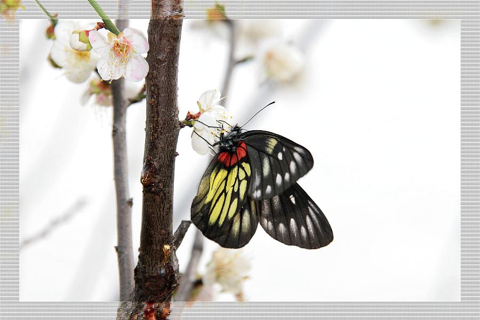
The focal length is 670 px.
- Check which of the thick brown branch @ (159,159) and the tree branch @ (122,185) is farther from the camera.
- the tree branch
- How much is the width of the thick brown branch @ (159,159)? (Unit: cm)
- roughly 1.0 cm
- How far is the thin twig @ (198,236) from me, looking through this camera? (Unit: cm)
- roughly 32.0 cm
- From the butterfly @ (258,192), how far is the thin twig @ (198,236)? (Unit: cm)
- roughly 8.5 cm
